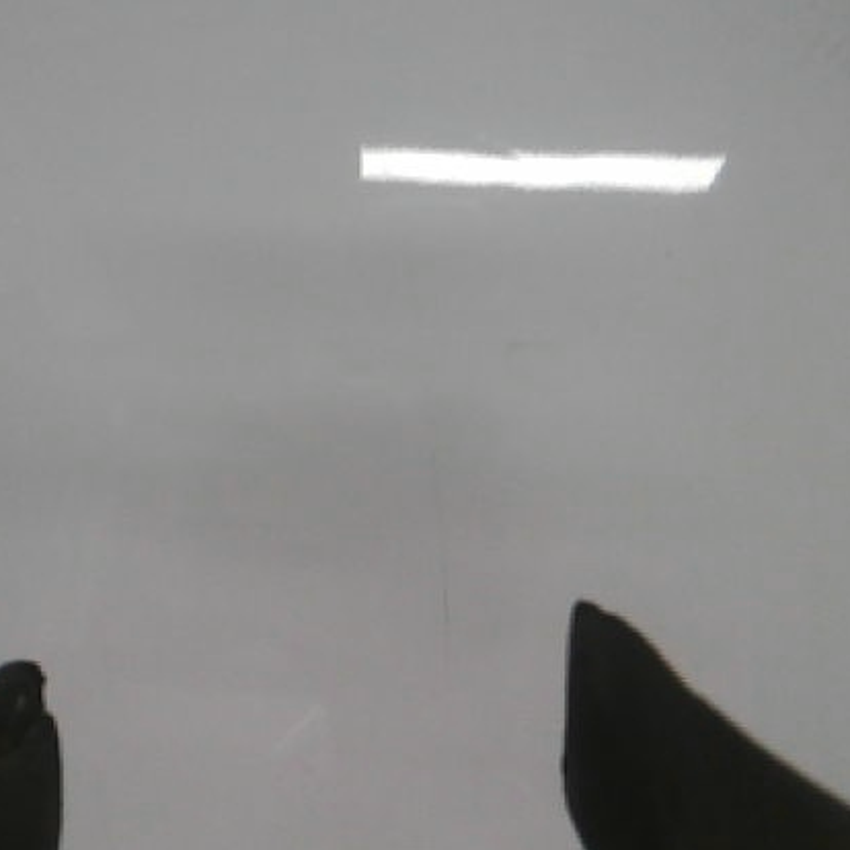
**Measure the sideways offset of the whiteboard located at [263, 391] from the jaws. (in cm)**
left 1.7cm

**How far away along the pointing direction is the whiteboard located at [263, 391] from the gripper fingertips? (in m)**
0.239m

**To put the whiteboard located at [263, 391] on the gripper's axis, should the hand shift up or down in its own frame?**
down

